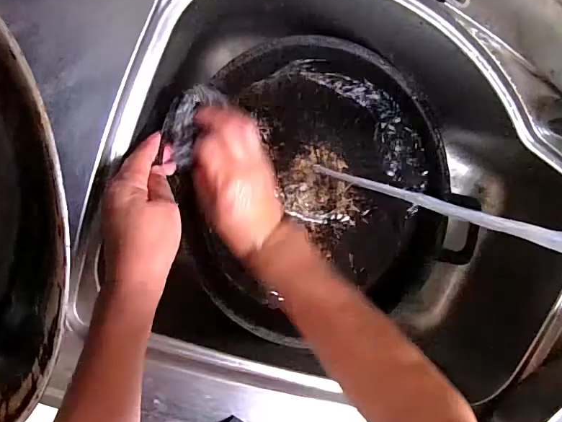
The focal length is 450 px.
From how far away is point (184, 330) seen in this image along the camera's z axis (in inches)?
25.83

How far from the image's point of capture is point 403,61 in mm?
517

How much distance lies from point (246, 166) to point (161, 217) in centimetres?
10.3

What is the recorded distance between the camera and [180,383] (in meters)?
0.398

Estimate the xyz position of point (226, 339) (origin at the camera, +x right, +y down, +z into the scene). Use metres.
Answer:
(-0.085, 0.196, 0.661)

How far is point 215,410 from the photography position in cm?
40.7

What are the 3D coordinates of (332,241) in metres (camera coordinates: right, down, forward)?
(0.064, 0.038, 0.556)

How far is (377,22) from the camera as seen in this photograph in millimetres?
496

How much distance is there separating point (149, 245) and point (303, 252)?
0.494 feet

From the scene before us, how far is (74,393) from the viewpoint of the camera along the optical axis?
27.5 cm

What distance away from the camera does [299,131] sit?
20.98 inches

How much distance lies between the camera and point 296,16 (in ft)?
1.627

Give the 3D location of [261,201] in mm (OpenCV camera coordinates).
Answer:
(-18, -9, 416)

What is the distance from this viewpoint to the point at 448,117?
58.4cm
